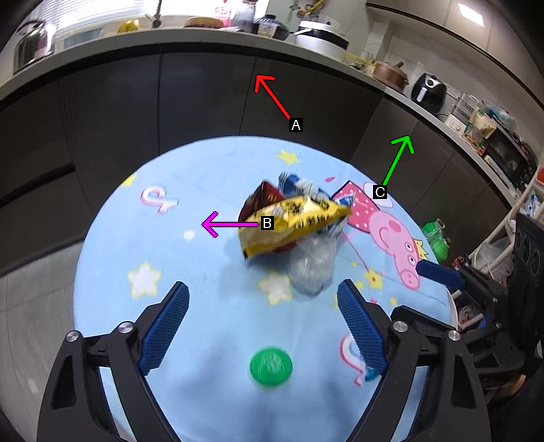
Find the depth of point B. about 10 inches
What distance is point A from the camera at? about 26 inches
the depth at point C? about 44 inches
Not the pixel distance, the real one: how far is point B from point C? about 56 inches
